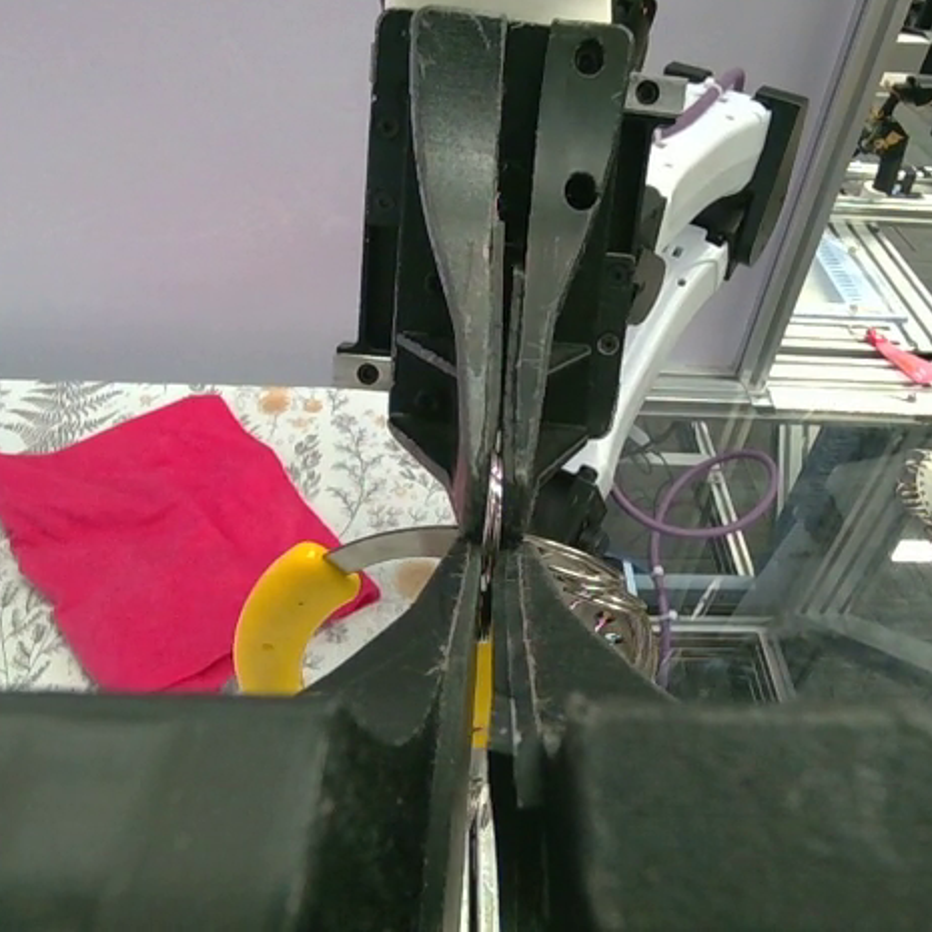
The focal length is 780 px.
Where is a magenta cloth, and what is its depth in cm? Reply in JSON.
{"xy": [145, 526], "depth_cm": 60.7}
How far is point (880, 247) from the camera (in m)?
1.097
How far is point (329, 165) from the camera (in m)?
0.680
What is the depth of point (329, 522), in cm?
65.5
